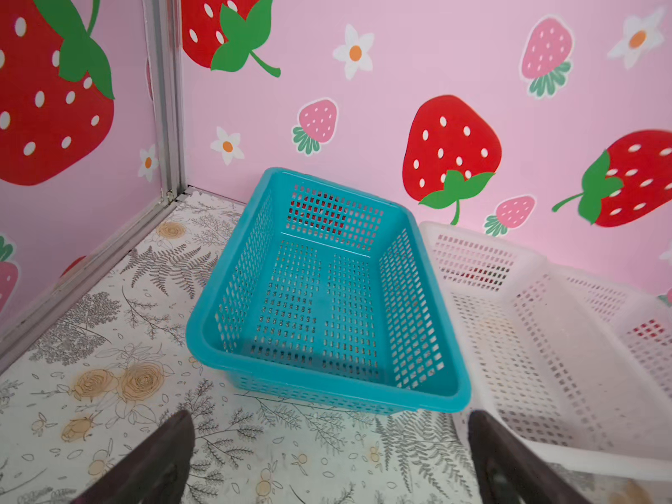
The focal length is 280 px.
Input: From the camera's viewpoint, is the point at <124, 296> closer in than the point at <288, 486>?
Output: no
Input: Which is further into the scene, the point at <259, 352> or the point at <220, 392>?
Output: the point at <259, 352>
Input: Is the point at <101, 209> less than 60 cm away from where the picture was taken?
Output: yes
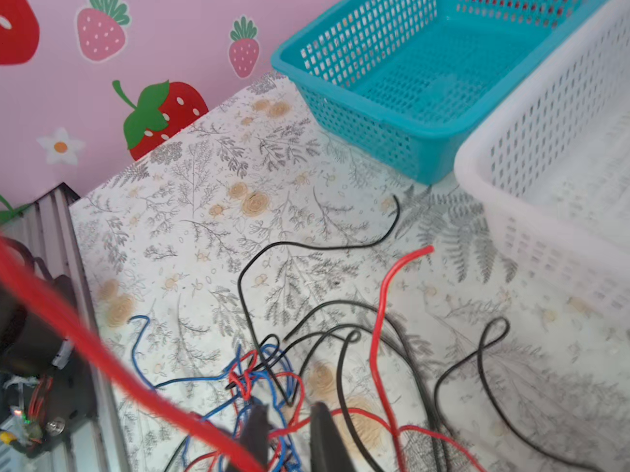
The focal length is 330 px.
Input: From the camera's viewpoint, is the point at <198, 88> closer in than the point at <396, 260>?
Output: no
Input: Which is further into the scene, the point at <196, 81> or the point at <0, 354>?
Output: the point at <196, 81>
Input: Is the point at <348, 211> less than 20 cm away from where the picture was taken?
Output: no
